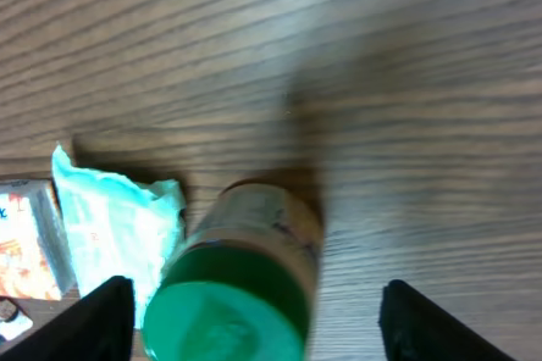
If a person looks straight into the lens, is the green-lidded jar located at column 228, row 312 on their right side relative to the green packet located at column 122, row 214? no
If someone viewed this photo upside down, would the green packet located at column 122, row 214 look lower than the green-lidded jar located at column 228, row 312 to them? yes
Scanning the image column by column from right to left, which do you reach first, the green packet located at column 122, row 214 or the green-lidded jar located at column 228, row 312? the green-lidded jar
